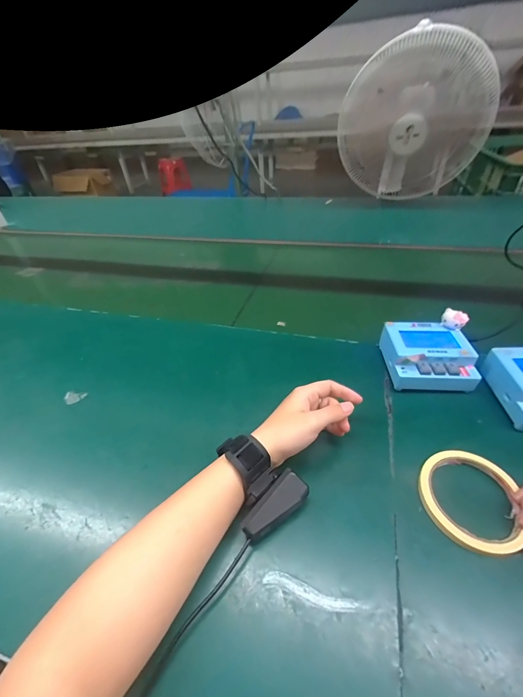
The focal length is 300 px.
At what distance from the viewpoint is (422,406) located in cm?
38.6

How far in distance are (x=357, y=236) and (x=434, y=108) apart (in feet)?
1.54

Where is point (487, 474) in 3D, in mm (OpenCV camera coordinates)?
(237, 133, 315)

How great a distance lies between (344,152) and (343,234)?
314 mm

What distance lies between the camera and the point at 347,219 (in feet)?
3.93

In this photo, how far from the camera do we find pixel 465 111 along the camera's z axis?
2.644 feet

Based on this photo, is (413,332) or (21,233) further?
(21,233)

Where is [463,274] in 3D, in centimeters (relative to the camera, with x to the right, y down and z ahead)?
(58.4, -21.5, 86.3)

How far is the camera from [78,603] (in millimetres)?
214

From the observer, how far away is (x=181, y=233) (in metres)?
1.55

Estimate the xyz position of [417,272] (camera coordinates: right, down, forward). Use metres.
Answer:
(0.538, -0.264, 1.033)

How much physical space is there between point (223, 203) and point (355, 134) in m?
0.64

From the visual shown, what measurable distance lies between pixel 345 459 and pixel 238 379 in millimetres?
355

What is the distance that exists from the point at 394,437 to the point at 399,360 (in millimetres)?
99

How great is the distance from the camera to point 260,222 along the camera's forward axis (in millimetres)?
1270

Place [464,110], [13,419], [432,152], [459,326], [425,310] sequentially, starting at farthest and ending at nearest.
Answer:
[13,419] → [432,152] → [464,110] → [425,310] → [459,326]

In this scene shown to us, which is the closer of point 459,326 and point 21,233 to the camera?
point 459,326

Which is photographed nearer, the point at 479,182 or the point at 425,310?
the point at 425,310

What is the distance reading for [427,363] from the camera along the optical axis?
392 millimetres

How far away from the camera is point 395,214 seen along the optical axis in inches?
45.94

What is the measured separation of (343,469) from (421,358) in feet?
0.57

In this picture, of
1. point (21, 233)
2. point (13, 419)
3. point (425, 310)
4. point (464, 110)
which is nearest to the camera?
point (425, 310)

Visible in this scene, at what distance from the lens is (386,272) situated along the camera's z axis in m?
1.14
